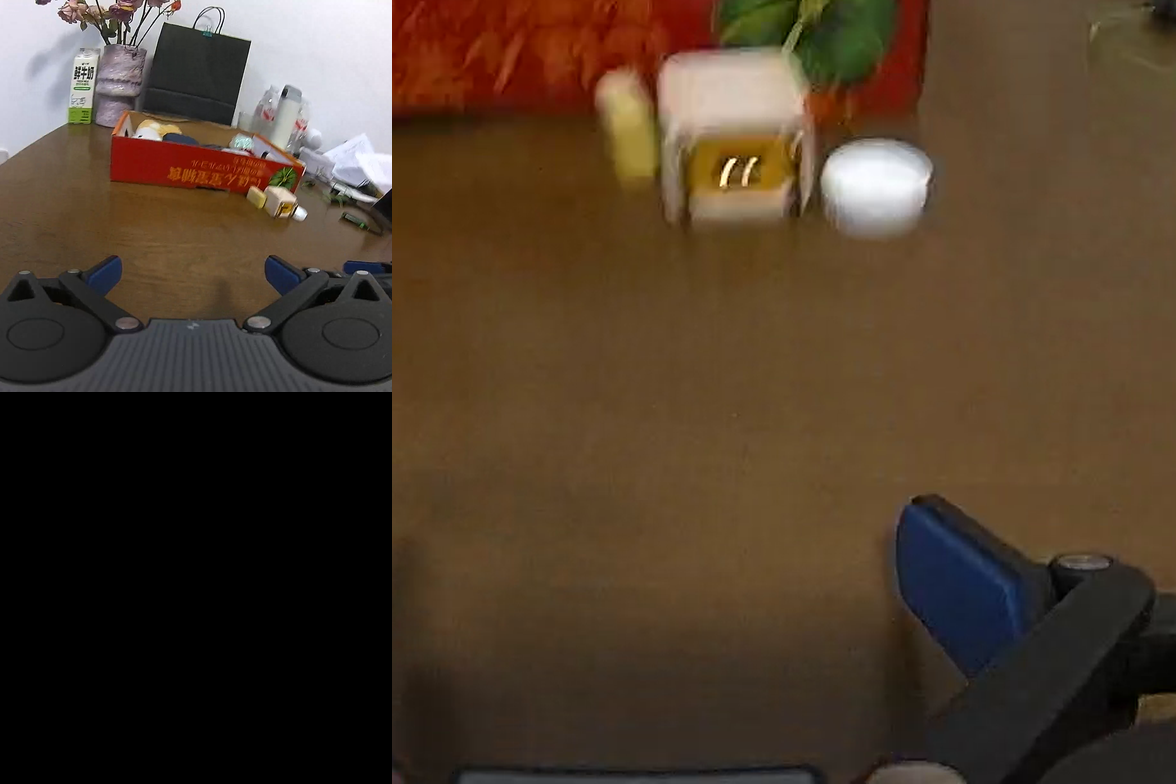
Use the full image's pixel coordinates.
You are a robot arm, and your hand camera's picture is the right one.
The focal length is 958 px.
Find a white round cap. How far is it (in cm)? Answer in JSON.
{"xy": [876, 187], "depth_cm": 25.7}
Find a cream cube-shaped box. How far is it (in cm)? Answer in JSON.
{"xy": [738, 139], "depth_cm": 25.5}
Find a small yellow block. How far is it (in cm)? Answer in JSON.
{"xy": [629, 122], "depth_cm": 28.2}
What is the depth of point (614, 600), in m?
0.17
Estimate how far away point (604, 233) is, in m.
0.27
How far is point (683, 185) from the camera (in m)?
0.26
